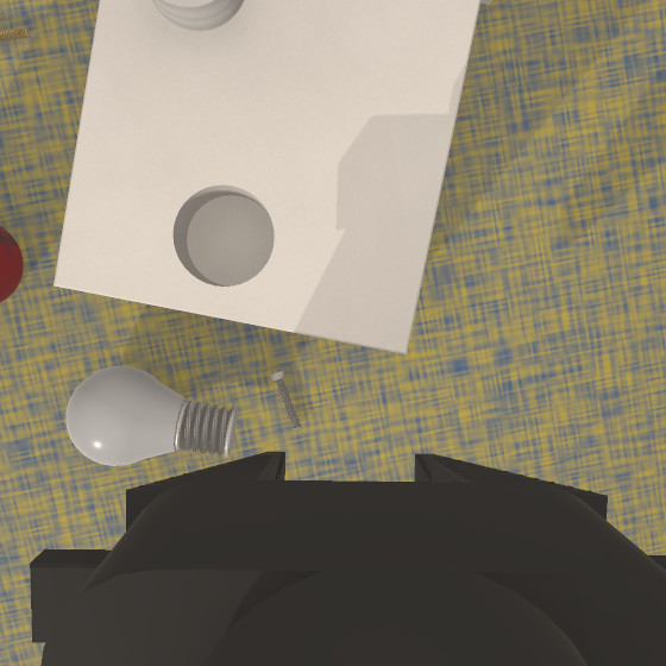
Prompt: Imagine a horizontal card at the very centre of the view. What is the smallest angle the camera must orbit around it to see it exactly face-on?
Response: 5°

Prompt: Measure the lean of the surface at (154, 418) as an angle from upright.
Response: 60°

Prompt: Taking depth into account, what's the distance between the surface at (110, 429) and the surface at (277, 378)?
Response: 2.2 in

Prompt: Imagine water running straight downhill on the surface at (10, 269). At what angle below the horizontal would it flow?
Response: 78°

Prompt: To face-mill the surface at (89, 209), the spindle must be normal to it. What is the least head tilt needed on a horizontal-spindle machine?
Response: 90°

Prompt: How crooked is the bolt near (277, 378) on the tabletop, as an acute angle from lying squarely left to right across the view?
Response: 70°

